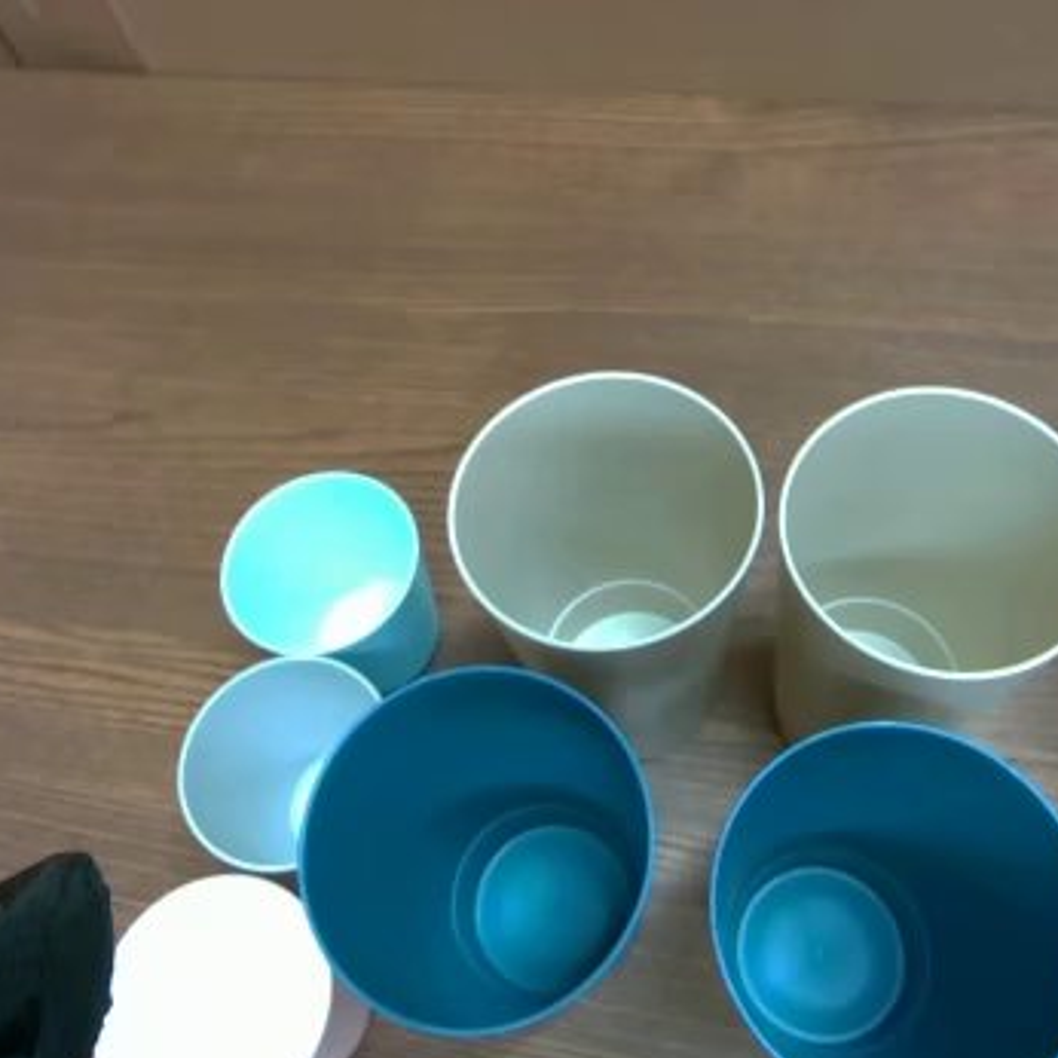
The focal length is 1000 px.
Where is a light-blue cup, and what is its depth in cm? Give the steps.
Pixel: (328, 591)
Edge pixels: (234, 535), (436, 604)
Span in the image = sqrt((436 - 234)^2 + (604 - 535)^2) = 213 px
True span: about 8.3 cm
Distance from the camera = focal length * true span / span in the image = 1000 * 8.3 / 213 = 39.0 cm
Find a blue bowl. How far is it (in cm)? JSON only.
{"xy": [475, 845], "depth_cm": 36.9}
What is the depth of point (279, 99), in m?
0.61
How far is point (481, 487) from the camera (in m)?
0.31
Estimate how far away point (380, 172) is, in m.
0.58
